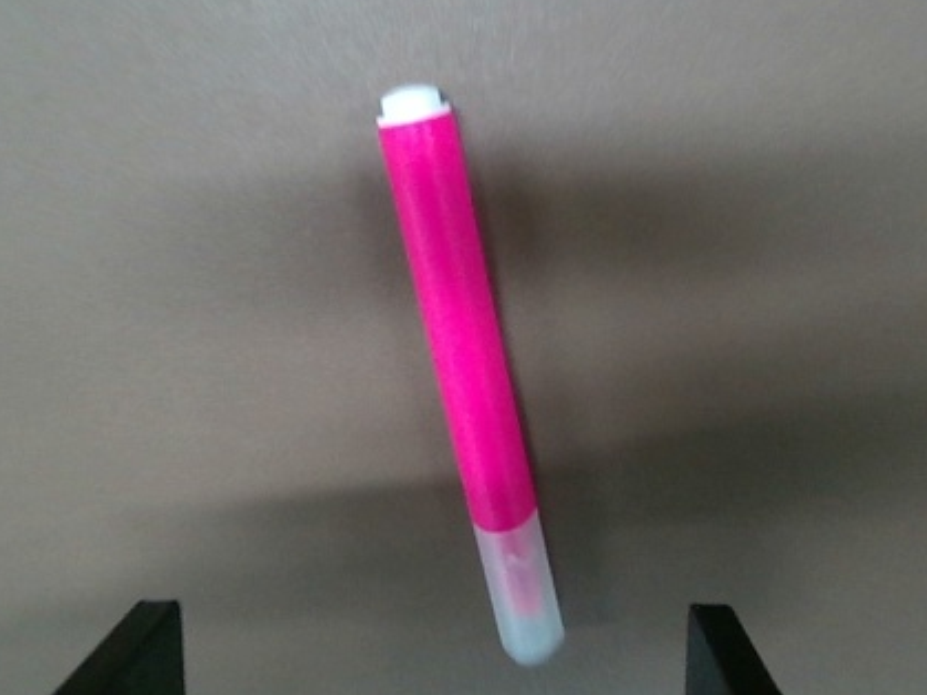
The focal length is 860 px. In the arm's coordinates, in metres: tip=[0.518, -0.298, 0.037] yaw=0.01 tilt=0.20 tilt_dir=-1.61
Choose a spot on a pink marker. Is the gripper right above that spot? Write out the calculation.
Pink marker: pixel (467, 372)
Going straight down, the gripper lands at: (449, 509)
Error right in the picture ≈ 0.006 m
Error up in the picture ≈ 0.038 m
Picture right, in the arm's axes = (cos(yaw), sin(yaw)) = (cos(0.01), sin(0.01)) = (1.000, 0.010)
Picture up, in the arm's axes = (-sin(yaw), cos(yaw)) = (-0.010, 1.000)
Move = error right * picture right + error up * picture up = 0.006 * (1.000, 0.010) + 0.038 * (-0.010, 1.000) = (0.006, 0.038) m
Target = tip + move = (0.518, -0.298) + (0.006, 0.038) = (0.524, -0.260) m
Length of the move = sqrt(0.006^2 + 0.038^2) = 0.038 m
Lined up (within 0.02 m)? 0.038 >= 0.02, so no
